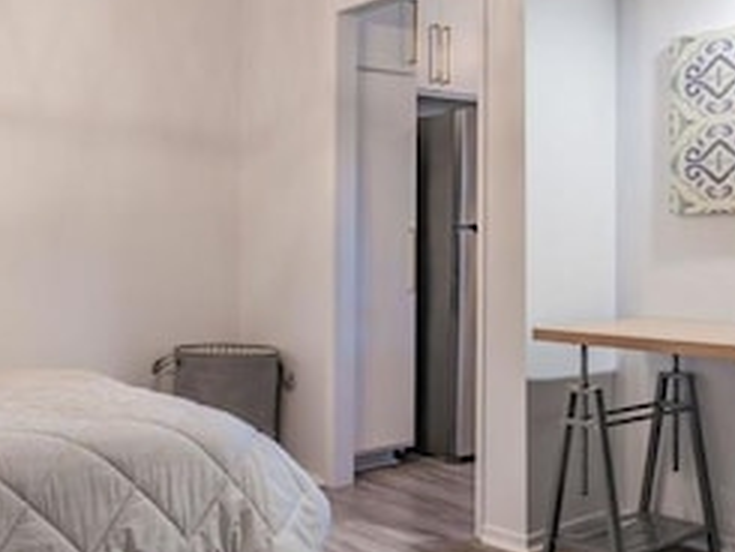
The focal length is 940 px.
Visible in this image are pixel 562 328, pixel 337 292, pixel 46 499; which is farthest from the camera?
pixel 337 292

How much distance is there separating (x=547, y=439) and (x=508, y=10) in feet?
5.04

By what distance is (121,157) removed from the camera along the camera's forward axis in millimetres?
4225

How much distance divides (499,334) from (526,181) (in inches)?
21.7

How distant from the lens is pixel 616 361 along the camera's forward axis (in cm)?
379

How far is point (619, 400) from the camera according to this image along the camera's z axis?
3816 mm

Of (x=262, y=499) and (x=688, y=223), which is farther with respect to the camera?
(x=688, y=223)

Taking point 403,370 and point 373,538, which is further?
point 403,370

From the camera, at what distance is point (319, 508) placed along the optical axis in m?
2.92

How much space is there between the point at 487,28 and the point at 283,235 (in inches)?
57.3

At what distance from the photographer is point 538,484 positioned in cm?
355

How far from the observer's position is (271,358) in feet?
14.4

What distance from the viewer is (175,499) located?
8.44ft

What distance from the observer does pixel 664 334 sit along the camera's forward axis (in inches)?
121

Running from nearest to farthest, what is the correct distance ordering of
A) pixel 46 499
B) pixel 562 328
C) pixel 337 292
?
pixel 46 499 → pixel 562 328 → pixel 337 292

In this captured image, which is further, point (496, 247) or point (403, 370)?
point (403, 370)

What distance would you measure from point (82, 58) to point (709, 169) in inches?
102

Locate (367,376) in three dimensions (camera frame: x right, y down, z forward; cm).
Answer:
(-2, 47, 457)

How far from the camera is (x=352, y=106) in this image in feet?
13.9

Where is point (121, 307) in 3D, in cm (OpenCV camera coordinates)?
(-115, 15, 426)

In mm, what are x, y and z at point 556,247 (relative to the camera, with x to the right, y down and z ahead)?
(651, -108, 3526)

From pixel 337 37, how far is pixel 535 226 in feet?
4.43

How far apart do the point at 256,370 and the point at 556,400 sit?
140cm
